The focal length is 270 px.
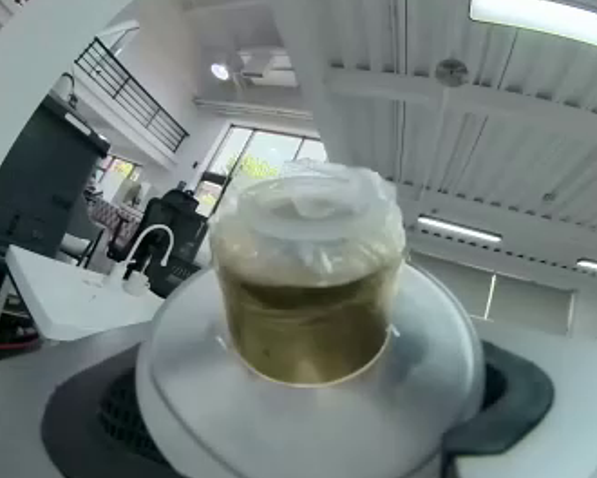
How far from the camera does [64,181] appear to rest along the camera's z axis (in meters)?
0.905

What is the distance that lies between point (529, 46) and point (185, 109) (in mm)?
8156

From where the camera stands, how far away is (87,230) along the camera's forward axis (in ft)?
4.840

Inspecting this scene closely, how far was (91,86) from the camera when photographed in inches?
181.54

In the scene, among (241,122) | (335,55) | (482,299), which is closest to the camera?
(335,55)

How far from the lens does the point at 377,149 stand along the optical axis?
3.055 m

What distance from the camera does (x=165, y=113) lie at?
652.0 centimetres

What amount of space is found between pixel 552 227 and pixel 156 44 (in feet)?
28.902

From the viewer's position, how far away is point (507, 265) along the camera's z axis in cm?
450.6

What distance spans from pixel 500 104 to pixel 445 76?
2.072ft

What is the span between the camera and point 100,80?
4.796 m

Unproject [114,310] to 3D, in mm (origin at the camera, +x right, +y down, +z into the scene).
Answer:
(-651, 279, 898)

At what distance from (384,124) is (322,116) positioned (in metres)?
0.663

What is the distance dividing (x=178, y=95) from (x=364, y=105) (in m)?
6.470

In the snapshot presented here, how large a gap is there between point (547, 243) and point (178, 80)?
9006mm

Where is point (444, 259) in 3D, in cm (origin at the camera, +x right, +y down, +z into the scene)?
(281.3, 48.7, 500.7)

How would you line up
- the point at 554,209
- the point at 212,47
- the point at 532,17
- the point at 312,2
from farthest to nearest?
the point at 212,47
the point at 554,209
the point at 312,2
the point at 532,17

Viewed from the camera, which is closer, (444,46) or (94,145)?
(94,145)

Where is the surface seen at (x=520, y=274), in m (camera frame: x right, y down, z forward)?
(4.156, 0.852, 4.404)

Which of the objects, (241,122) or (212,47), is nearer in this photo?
(212,47)

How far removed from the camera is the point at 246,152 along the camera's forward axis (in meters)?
7.161

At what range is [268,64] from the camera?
531.1cm

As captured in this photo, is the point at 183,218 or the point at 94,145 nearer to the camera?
the point at 94,145
